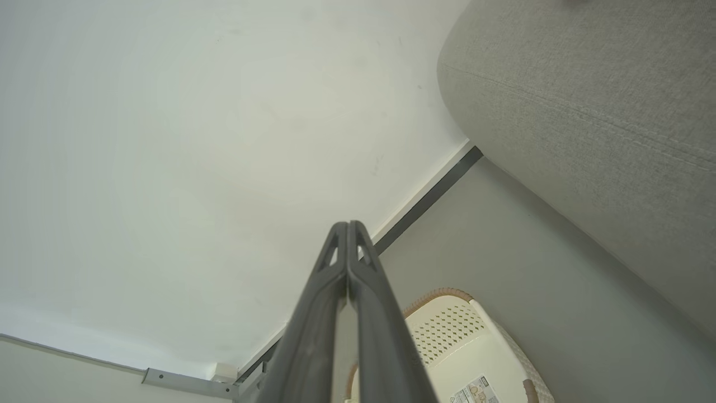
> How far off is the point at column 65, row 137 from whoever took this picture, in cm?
The camera is 51.6 centimetres from the point at column 65, row 137.
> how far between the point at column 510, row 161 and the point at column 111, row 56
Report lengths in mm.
Around 694 millimetres, point to point.
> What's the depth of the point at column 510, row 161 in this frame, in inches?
The depth is 14.3 inches.
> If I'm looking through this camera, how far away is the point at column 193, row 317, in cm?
Its depth is about 84.9 centimetres.
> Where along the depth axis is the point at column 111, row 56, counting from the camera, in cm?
The camera is 45.9 centimetres from the point at column 111, row 56.
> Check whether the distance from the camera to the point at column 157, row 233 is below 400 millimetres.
nope
